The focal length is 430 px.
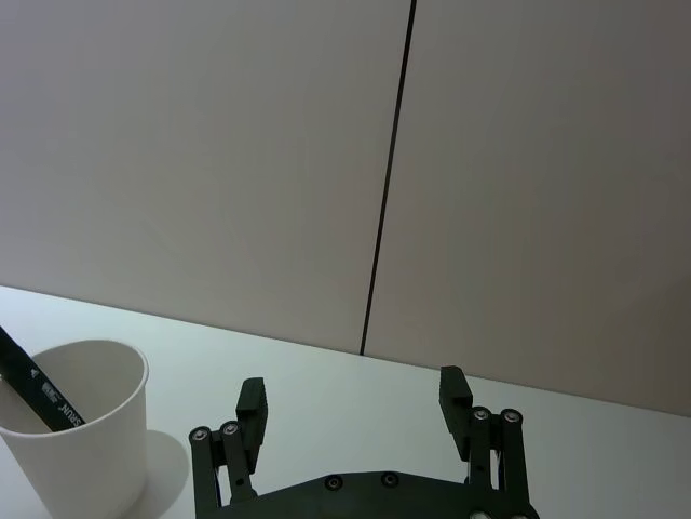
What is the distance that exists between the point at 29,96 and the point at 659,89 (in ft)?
1.881

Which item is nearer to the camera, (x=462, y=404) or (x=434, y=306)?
(x=462, y=404)

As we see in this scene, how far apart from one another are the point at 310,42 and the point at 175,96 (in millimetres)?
141

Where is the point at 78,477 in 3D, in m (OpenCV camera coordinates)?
(-0.161, 0.132, 0.256)

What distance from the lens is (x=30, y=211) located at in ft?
1.603

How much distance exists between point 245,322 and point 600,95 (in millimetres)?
417

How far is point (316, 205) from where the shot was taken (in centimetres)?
42.5

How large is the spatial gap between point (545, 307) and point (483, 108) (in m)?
0.210

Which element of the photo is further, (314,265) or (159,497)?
(314,265)

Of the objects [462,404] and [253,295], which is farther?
[253,295]

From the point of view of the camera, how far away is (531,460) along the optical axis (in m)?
0.394

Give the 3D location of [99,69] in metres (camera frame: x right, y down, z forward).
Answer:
(-0.232, -0.181, 0.402)

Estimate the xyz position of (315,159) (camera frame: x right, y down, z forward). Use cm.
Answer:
(-2.6, -9.5, 40.4)

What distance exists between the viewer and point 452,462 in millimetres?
382

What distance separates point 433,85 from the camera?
358 millimetres

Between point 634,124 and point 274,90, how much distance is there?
30.5 centimetres

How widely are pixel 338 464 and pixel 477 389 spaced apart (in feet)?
0.604

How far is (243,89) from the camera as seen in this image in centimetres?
38.7

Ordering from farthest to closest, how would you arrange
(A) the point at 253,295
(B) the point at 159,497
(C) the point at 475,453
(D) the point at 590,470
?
(A) the point at 253,295, (D) the point at 590,470, (B) the point at 159,497, (C) the point at 475,453

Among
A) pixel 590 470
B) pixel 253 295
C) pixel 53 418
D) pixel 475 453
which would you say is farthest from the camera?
pixel 253 295

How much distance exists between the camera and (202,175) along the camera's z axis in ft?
1.416

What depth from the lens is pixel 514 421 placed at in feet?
0.471

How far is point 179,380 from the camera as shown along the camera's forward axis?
43.2 centimetres
